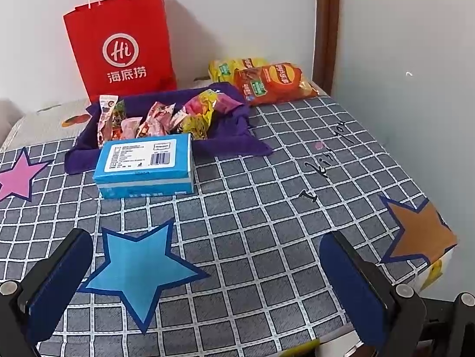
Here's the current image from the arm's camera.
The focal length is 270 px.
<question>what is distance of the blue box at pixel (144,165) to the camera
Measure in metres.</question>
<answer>Its depth is about 0.402 m.</answer>
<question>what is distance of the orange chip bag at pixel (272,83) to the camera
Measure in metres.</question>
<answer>Its depth is about 0.600 m.</answer>
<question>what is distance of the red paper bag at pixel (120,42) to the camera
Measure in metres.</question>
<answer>Its depth is about 0.545 m.</answer>
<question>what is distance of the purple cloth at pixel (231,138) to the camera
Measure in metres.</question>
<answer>Its depth is about 0.469 m.</answer>
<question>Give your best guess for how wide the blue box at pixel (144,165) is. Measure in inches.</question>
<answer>About 3.8 in.</answer>
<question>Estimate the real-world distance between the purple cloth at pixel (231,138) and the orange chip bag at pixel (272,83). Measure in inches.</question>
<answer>Straight line: 8.7 in.</answer>
